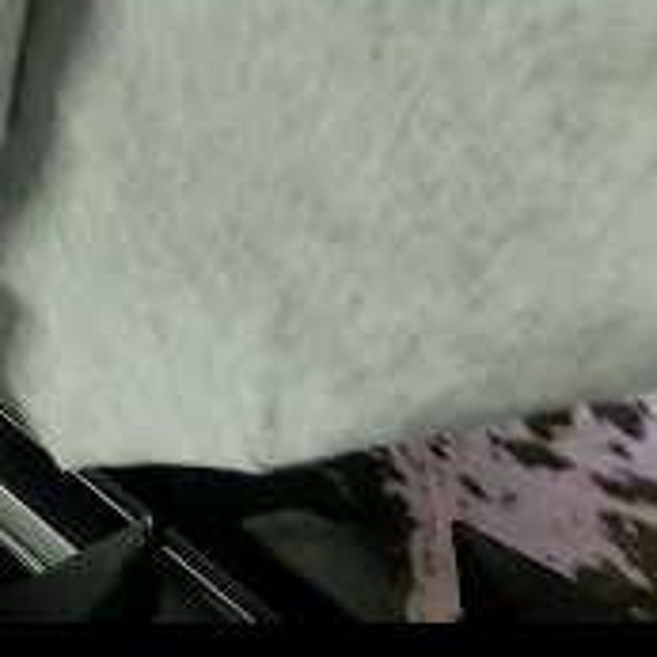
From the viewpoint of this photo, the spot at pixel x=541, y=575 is 6.4 in away.
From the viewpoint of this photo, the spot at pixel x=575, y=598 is 5.9 in away.
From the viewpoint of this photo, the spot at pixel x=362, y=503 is 10.2 in away.
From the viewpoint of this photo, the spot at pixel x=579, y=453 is 8.2 in away.
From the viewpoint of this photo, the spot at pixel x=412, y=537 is 10.0 in away.
